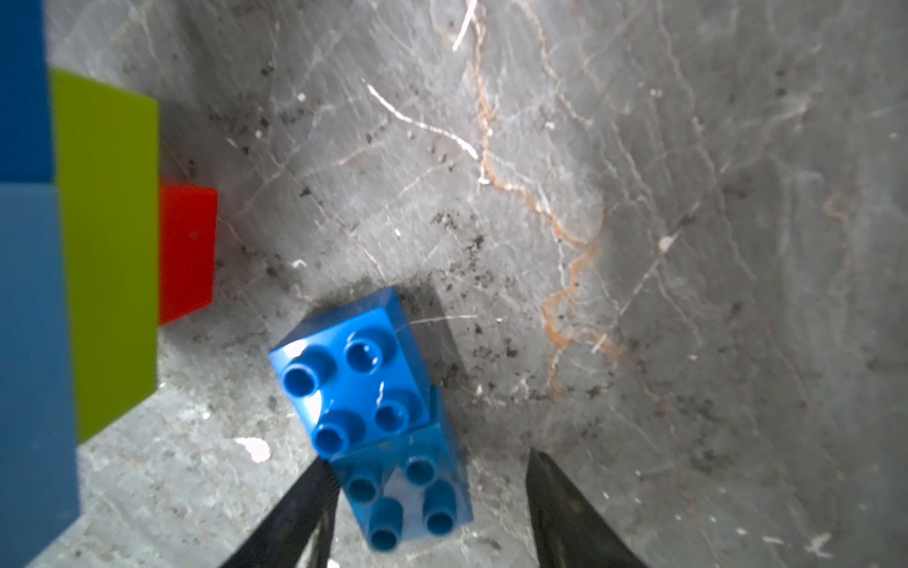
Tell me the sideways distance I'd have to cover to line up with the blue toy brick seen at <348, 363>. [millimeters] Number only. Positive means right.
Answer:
-22
